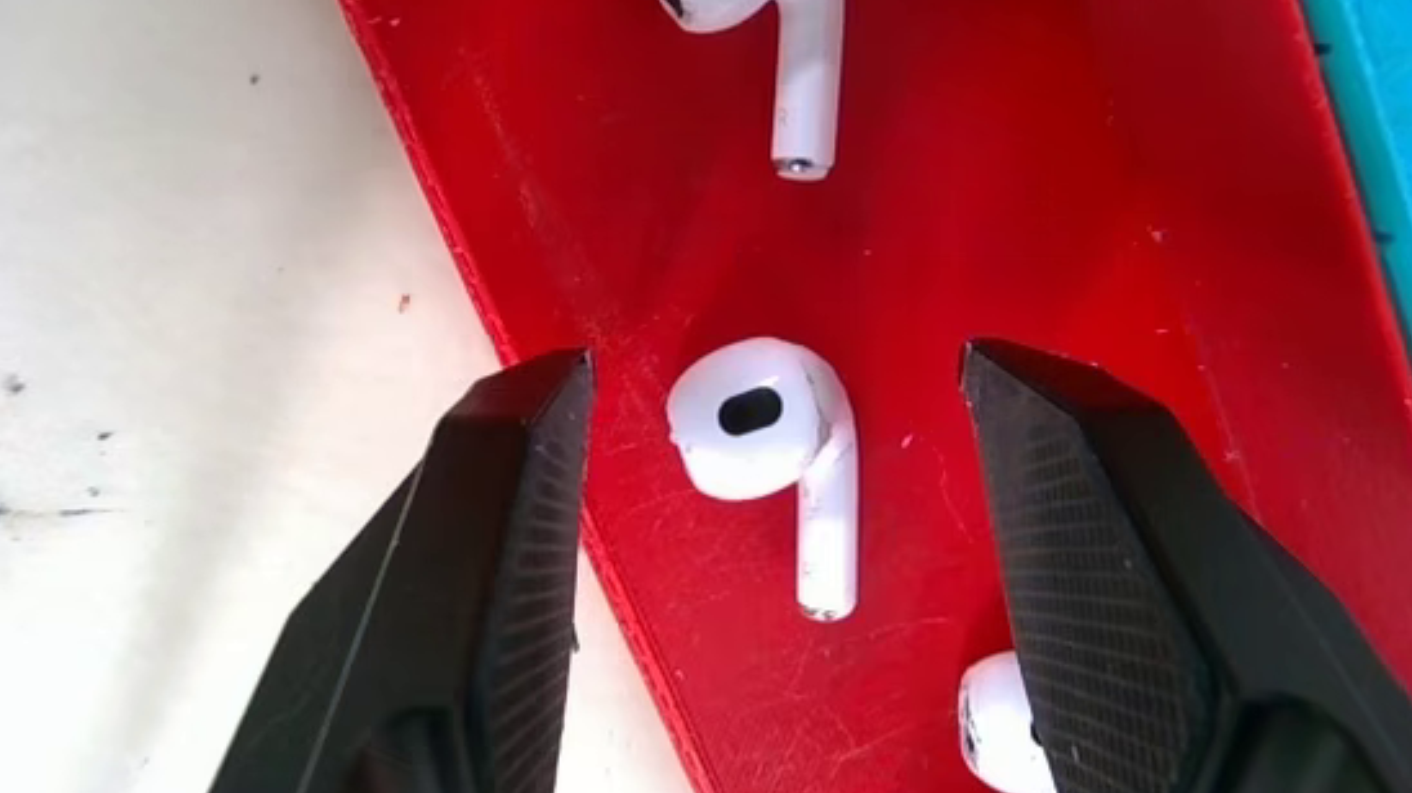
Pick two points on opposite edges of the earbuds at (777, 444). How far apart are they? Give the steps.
Real span ≈ 2.8 cm
Edge pixels: (702, 358), (857, 534)
Span in the image = √((857 − 702)² + (534 − 358)²) = 235 px
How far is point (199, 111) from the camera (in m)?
0.118
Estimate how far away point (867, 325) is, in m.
0.123
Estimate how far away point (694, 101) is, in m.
0.118
